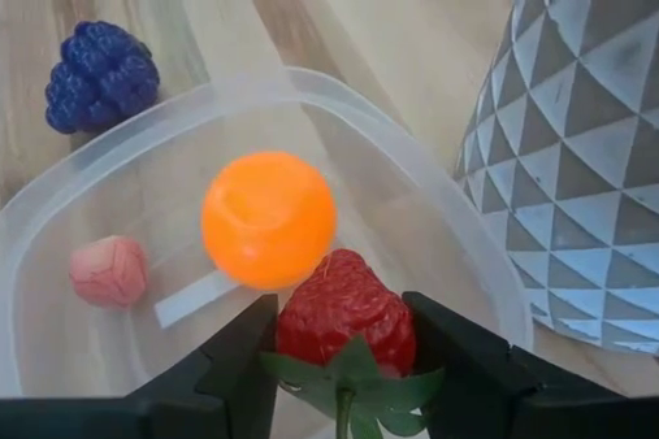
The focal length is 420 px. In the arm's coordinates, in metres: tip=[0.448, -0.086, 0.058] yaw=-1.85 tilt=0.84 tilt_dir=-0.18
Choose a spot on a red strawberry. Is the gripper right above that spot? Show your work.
Red strawberry: pixel (346, 316)
Spot straight below the gripper: (340, 307)
Gap right in the image ≈ 0.001 m
Gap up in the image ≈ -0.008 m
Image right, in the arm's axes = (cos(yaw), sin(yaw)) = (cos(-1.85), sin(-1.85)) = (-0.276, -0.961)
Image up, in the arm's axes = (-sin(yaw), cos(yaw)) = (0.961, -0.276)
Move = gap right × image right + gap up × image up = 0.001 × (-0.276, -0.961) + (-0.008) × (0.961, -0.276) = (-0.008, 0.001) m
Target = tip + move = (0.448, -0.086) + (-0.008, 0.001) = (0.440, -0.085) m
Length of the move = √((-0.008)² + 0.001²) = 0.008 m
Lined up (within 0.02 m)? 0.008 < 0.02, so yes
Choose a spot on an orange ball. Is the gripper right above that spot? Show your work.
Orange ball: pixel (268, 217)
Spot straight below the gripper: (340, 307)
Gap right in the image ≈ -0.024 m
Gap up in the image ≈ 0.039 m
Image right, in the arm's axes = (cos(yaw), sin(yaw)) = (cos(-1.85), sin(-1.85)) = (-0.276, -0.961)
Image up, in the arm's axes = (-sin(yaw), cos(yaw)) = (0.961, -0.276)
Move = gap right × image right + gap up × image up = -0.024 × (-0.276, -0.961) + 0.039 × (0.961, -0.276) = (0.044, 0.012) m
Target = tip + move = (0.448, -0.086) + (0.044, 0.012) = (0.492, -0.074) m
Length of the move = √(0.044² + 0.012²) = 0.046 m
Lined up (within 0.02 m)? 0.046 ≥ 0.02, so no
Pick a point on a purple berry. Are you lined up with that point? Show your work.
Purple berry: pixel (100, 78)
Spot straight below the gripper: (340, 307)
Gap right in the image ≈ -0.115 m
Gap up in the image ≈ 0.133 m
Image right, in the arm's axes = (cos(yaw), sin(yaw)) = (cos(-1.85), sin(-1.85)) = (-0.276, -0.961)
Image up, in the arm's axes = (-sin(yaw), cos(yaw)) = (0.961, -0.276)
Move = gap right × image right + gap up × image up = -0.115 × (-0.276, -0.961) + 0.133 × (0.961, -0.276) = (0.160, 0.074) m
Target = tip + move = (0.448, -0.086) + (0.160, 0.074) = (0.608, -0.012) m
Length of the move = √(0.160² + 0.074²) = 0.176 m
Lined up (within 0.02 m)? 0.176 ≥ 0.02, so no
